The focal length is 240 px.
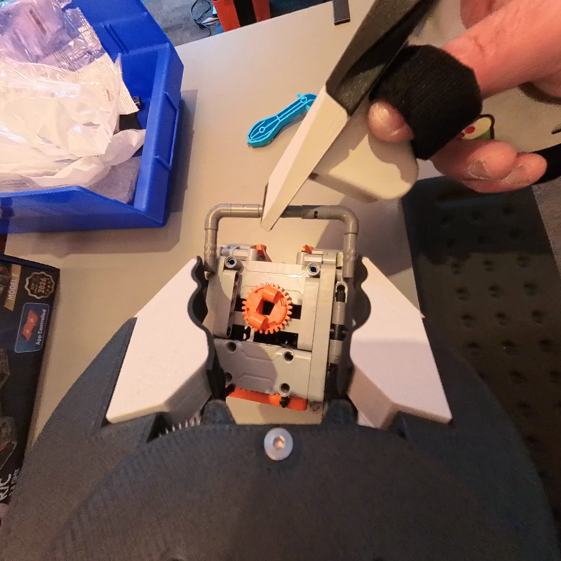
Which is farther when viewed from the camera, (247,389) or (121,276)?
(121,276)

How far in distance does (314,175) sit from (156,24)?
0.271 metres

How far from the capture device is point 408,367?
0.069 metres

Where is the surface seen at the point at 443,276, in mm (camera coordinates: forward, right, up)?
(197, 136, 4)

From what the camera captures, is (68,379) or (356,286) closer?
(356,286)

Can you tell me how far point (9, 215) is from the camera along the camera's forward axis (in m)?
0.238

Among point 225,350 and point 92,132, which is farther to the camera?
point 92,132

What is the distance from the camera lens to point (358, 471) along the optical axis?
45 millimetres

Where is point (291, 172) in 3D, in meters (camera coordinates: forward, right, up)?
(0.111, 0.005, 0.051)

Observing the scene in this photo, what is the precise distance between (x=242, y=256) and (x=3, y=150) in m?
0.233

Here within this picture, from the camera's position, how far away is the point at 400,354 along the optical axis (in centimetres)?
7.3

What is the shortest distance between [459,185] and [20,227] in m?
0.477

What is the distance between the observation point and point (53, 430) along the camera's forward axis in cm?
5.5

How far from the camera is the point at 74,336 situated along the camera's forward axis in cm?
27.2

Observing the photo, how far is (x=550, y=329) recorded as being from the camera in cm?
17.6

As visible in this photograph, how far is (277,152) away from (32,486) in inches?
11.56

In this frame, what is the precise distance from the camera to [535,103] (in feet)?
0.352
